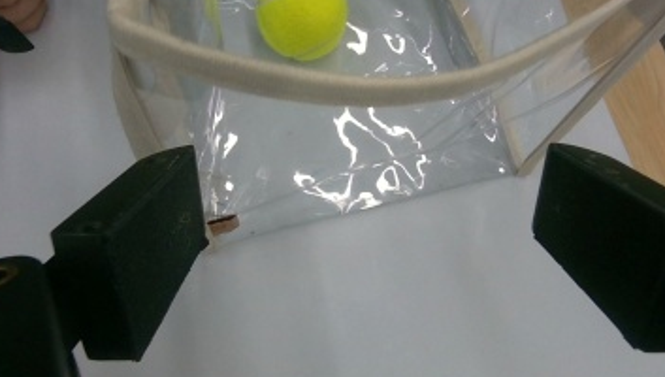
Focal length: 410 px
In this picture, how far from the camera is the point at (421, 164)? 31.3 centimetres
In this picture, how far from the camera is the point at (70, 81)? 30.9 centimetres
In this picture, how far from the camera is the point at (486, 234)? 30.6 centimetres
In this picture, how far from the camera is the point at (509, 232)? 30.8 centimetres
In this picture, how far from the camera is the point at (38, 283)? 6.2 centimetres
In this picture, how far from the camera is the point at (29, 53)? 31.2 centimetres
